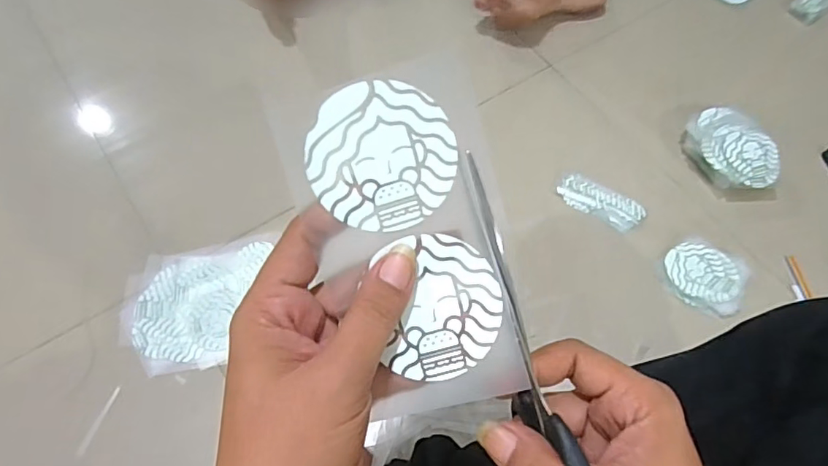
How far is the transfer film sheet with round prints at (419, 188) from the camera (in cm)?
25.1
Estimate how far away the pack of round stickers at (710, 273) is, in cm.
65.6
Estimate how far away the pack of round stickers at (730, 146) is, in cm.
71.7
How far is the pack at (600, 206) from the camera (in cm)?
70.0
